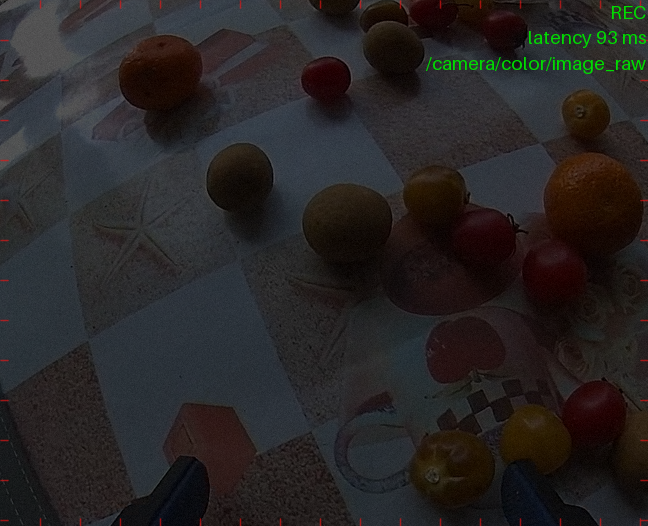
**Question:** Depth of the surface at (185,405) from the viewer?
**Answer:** In this image, the depth of the surface at (185,405) is roughly 0.129m.

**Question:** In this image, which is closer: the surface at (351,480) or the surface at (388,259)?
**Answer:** Checking the surface at (351,480) against the surface at (388,259), the one with less depth is the surface at (351,480).

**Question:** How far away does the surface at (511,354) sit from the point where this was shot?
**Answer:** The distance between the lens and the surface at (511,354) is 0.126m.

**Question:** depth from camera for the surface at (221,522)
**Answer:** The z-distance from the camera to the surface at (221,522) is 0.112m.

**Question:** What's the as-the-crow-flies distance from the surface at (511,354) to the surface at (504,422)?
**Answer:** In the real scene, the surface at (511,354) and the surface at (504,422) are separated by 0.022m, point to point.

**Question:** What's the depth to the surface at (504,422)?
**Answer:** The picture puts the surface at (504,422) at a depth of 0.117m.

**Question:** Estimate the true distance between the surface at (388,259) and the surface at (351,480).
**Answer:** The surface at (351,480) lies at a distance from the surface at (388,259) of about 0.073m.

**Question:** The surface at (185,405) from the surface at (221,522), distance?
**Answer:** The direct distance between the surface at (185,405) and the surface at (221,522) works out to 0.040m.

